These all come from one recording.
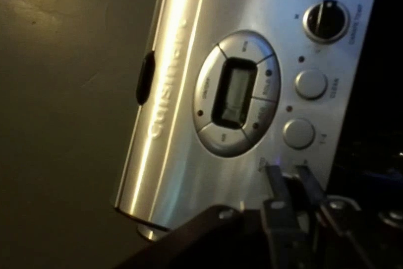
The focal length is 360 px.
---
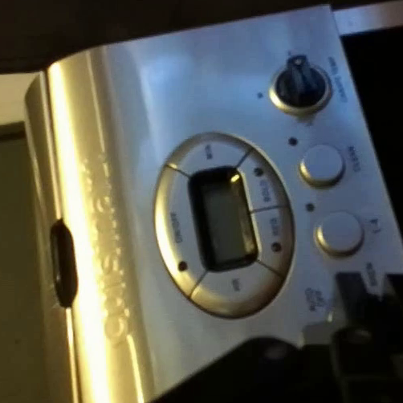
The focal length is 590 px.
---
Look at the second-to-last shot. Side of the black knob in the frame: right.
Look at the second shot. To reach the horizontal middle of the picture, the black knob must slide left.
